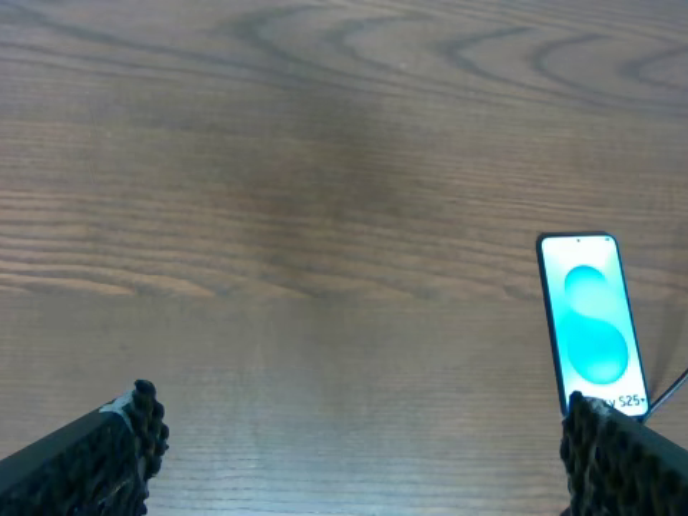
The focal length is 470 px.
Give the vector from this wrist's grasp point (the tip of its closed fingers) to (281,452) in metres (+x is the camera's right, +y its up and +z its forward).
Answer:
(-0.050, -0.110, 0.250)

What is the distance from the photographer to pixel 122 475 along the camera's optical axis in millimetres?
92

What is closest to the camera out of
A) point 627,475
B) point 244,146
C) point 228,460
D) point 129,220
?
point 627,475

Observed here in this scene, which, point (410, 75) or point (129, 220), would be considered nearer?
point (129, 220)

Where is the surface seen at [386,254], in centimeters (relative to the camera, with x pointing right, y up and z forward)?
(3.6, 0.3, 39.3)

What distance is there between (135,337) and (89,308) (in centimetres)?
4.1

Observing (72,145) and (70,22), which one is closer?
(72,145)

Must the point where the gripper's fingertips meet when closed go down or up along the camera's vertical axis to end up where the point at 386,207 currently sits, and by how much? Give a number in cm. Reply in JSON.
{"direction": "up", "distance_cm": 7.8}

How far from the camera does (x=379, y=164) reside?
414mm

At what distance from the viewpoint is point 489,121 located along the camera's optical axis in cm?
43.7

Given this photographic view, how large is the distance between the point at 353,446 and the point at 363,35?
371 millimetres

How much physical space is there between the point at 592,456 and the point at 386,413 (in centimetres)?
27.9

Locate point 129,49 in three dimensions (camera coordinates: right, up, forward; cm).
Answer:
(-19.0, 18.5, 42.0)

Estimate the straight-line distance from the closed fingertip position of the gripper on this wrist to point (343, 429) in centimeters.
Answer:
27.6

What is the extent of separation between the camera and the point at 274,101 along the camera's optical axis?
0.420m

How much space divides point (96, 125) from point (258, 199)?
5.88 inches

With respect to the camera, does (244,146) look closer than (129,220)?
No

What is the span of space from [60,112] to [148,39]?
0.100 m

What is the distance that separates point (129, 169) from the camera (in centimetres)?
39.1

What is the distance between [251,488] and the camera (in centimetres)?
33.8

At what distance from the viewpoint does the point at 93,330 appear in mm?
356

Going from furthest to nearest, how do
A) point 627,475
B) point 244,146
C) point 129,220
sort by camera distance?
1. point 244,146
2. point 129,220
3. point 627,475

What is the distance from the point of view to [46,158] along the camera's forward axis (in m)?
0.387

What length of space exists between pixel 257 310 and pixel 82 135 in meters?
0.208

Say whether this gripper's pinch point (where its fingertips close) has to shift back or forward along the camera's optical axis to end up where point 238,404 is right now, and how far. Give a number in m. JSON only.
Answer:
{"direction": "forward", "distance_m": 0.256}

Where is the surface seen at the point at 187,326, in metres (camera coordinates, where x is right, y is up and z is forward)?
(-0.120, -0.052, 0.363)

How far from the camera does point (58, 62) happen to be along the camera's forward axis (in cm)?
41.1
